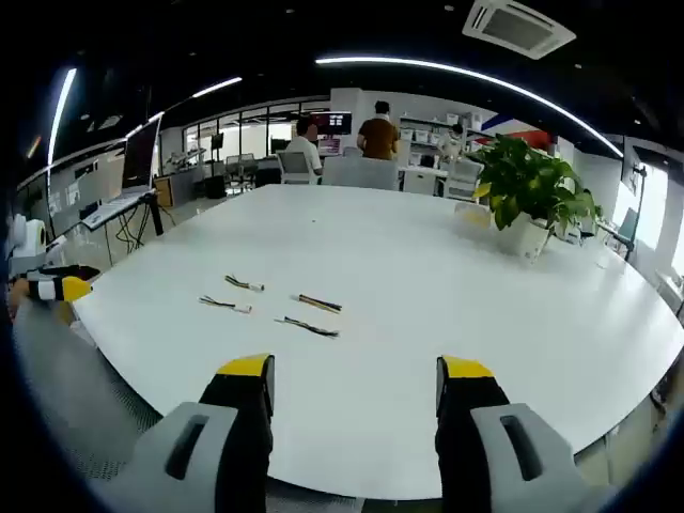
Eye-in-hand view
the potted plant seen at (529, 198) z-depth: 40.9 centimetres.
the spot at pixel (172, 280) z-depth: 34.8 centimetres.
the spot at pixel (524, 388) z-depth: 18.5 centimetres.
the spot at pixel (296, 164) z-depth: 228.5 centimetres.
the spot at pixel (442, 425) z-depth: 6.4 centimetres.
